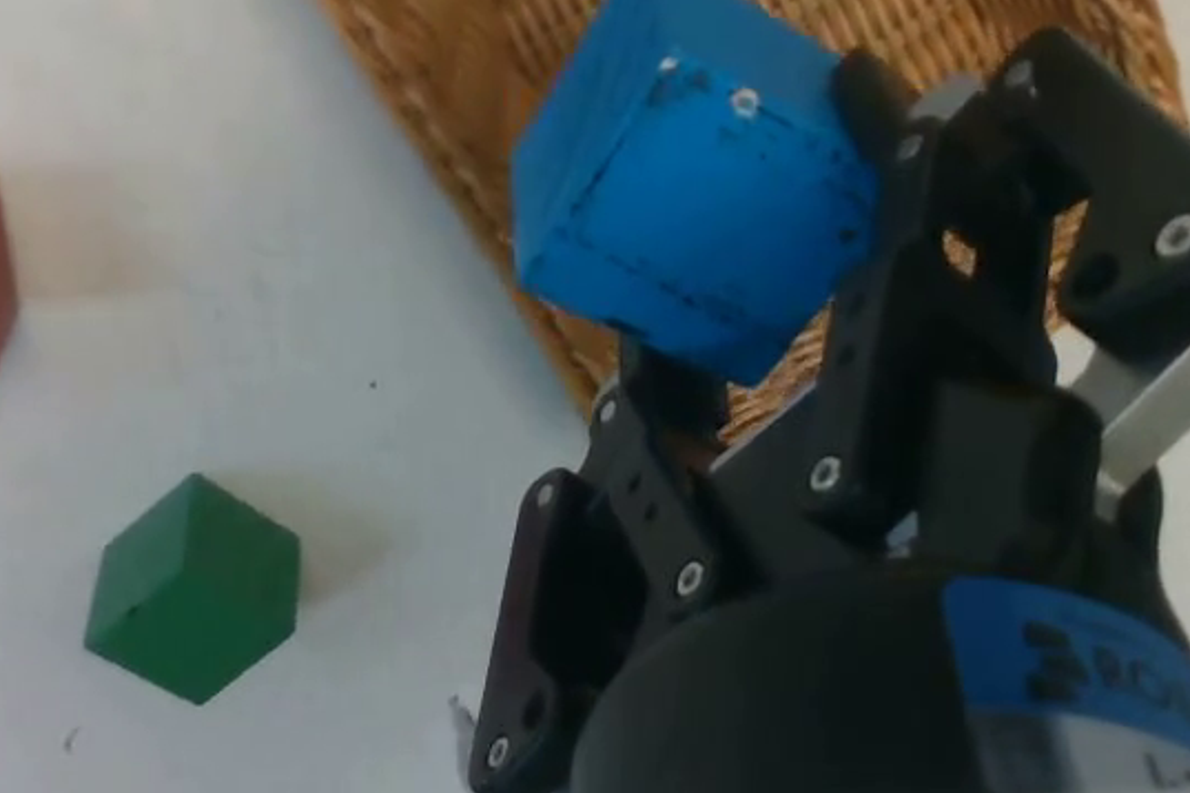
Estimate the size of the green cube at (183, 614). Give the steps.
Physical span ≈ 6.7 cm
Endpoints: (144, 677), (251, 508)
Apparent span = √((251 − 144)² + (677 − 508)²) = 200 px
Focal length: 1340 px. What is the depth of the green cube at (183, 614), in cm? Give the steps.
Distance = focal length × physical span / apparent span = 1340 × 6.7 / 200 = 44.9 cm
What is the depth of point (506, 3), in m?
0.379
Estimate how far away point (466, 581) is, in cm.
53.2
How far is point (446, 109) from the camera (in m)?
0.345
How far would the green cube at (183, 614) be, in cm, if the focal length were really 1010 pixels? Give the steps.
Distance = focal length × physical span / apparent span = 1010 × 6.7 / 200 = 33.8 cm
